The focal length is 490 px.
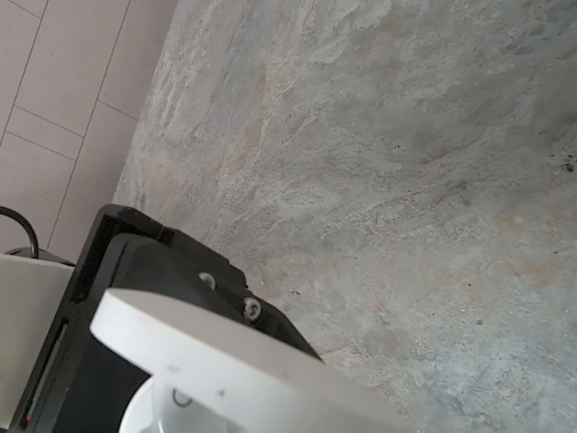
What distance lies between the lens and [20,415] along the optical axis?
5.22 inches

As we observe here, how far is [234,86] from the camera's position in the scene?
604mm

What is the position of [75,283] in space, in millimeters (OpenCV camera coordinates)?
(-67, 20, 143)

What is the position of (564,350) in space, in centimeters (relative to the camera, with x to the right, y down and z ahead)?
(15.6, 7.6, 36.3)

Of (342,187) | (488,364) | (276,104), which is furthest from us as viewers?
(276,104)

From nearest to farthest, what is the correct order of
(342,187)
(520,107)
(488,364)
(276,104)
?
1. (488,364)
2. (520,107)
3. (342,187)
4. (276,104)

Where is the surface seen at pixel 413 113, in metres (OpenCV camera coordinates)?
(0.095, -0.079, 0.462)

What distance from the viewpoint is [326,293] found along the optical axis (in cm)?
46.1

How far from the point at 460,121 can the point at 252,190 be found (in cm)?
20.1

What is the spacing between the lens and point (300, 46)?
0.56 m

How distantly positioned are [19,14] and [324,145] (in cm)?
46.1

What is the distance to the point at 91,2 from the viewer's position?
689mm

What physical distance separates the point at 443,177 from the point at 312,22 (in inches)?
8.88

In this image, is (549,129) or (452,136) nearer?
(549,129)

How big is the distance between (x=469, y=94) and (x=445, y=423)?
22.9 cm

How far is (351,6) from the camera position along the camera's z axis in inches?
20.94

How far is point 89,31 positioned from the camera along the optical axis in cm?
69.4

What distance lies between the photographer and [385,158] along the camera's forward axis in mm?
466

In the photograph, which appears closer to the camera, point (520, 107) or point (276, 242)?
point (520, 107)

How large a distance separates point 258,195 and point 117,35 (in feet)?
1.28

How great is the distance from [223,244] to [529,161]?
0.28 m

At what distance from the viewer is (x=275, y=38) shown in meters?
0.58

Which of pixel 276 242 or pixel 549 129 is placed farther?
pixel 276 242
